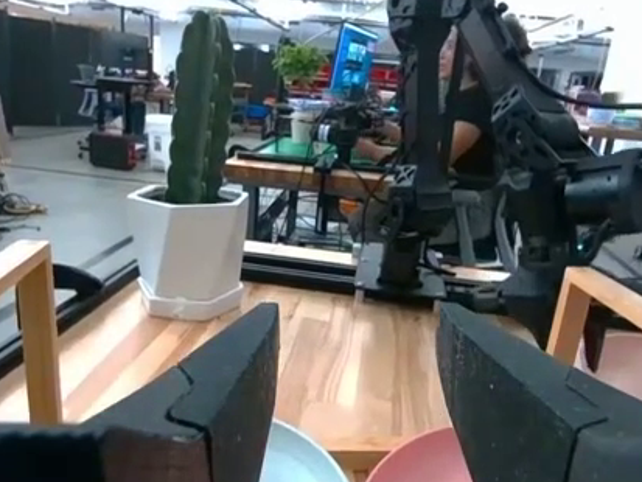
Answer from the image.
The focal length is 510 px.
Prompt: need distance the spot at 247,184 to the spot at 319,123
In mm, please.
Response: 331 mm

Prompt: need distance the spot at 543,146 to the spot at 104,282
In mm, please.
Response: 534 mm

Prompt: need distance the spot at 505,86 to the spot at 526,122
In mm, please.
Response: 58 mm

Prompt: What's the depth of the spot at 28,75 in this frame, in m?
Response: 5.078 m

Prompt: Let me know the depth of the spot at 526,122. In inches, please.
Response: 19.8 in

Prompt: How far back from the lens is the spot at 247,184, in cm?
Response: 176.2 cm

